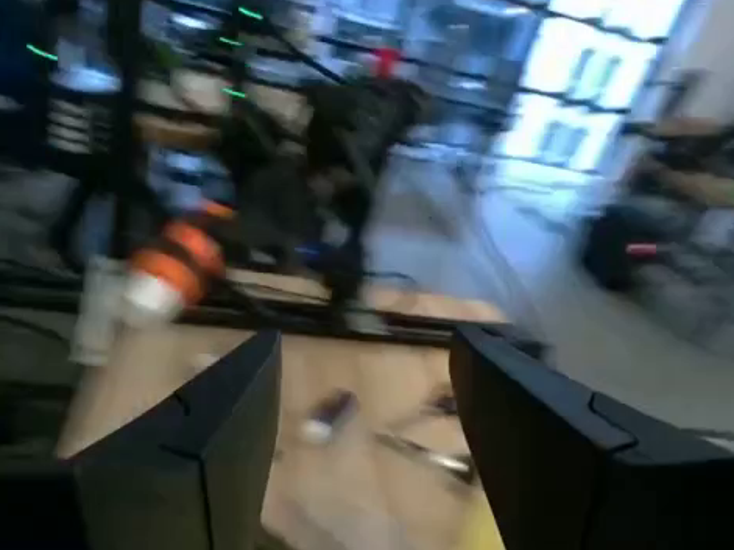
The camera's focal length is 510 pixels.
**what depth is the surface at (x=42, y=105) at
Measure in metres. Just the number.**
1.38

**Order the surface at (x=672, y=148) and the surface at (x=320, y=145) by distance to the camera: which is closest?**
surface at (x=320, y=145)

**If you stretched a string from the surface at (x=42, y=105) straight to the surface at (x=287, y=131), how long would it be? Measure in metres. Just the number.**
1.35

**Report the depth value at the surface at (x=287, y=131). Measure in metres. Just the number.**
0.40

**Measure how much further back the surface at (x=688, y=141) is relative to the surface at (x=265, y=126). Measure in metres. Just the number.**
3.26

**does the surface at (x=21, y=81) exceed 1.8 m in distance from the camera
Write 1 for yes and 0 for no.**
0

